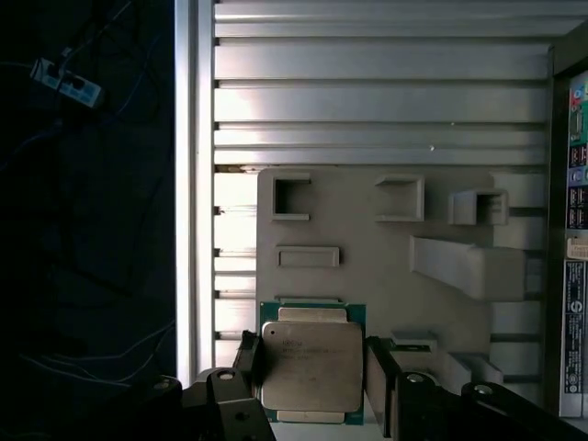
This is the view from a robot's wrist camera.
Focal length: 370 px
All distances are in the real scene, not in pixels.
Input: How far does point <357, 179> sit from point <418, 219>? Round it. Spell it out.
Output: Seven centimetres.
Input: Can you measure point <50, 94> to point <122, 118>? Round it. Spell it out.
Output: Twenty-five centimetres.
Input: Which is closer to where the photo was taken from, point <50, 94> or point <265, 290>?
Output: Point <265, 290>.
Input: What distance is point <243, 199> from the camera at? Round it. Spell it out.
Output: Thirty-four centimetres.
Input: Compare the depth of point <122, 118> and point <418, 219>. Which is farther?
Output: Point <122, 118>.
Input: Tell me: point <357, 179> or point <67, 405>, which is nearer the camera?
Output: Point <357, 179>.
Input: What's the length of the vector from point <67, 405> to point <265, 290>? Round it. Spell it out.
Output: One hundred twenty-eight centimetres.
